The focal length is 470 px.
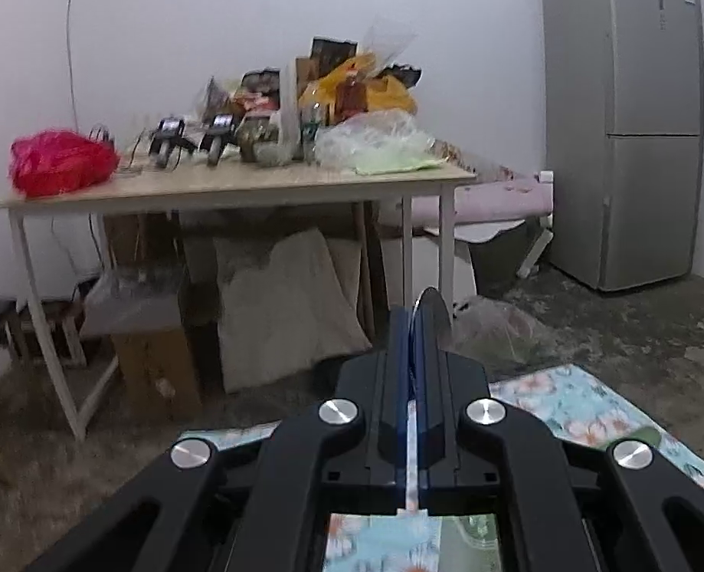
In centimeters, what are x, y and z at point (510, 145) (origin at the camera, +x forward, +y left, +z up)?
(229.1, -82.9, 72.8)

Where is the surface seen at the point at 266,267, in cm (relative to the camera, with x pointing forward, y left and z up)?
(155.3, 28.3, 5.5)

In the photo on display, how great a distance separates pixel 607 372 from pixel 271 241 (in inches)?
51.31

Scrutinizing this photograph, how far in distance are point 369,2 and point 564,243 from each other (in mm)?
1574

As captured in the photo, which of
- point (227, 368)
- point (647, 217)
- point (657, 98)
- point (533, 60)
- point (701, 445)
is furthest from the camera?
point (533, 60)

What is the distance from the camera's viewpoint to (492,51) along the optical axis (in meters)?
2.118

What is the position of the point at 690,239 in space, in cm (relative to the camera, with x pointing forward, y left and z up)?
(196.3, -172.7, 17.4)

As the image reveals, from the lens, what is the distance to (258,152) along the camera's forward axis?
1236mm

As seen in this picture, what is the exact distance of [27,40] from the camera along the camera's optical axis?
1590mm

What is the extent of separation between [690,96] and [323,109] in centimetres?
177.3

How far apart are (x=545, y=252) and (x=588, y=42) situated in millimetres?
1141

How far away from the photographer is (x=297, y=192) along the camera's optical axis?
3.307 ft

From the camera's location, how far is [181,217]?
85.67 inches

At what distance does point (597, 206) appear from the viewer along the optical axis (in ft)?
6.299

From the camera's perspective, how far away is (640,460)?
6.5 centimetres

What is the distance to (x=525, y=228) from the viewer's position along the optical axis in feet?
7.111

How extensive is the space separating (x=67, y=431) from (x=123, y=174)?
2.739 ft

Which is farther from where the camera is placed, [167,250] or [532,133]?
[532,133]

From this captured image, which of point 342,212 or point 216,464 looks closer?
point 216,464

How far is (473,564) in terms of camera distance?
25.1cm

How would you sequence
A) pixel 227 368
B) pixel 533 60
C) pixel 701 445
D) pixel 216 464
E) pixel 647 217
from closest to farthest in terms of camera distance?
pixel 216 464
pixel 701 445
pixel 227 368
pixel 647 217
pixel 533 60

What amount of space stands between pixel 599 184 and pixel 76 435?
7.476 feet

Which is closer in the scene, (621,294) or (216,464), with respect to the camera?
(216,464)
